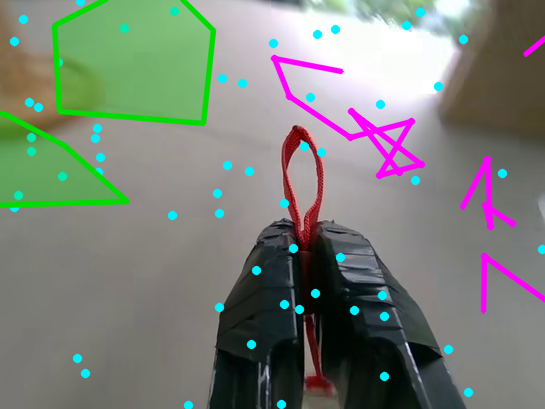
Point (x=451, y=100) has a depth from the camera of 31.6 cm.
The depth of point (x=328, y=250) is 7.3 cm.
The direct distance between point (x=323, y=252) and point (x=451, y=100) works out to 30.6 cm.
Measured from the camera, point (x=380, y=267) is 6.9 cm away.
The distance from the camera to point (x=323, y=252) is 7.5 cm.
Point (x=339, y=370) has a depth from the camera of 6.5 cm.
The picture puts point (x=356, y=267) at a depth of 6.8 cm.
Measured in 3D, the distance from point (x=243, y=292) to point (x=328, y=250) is 2.0 cm.
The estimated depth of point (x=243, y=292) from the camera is 6.5 cm.
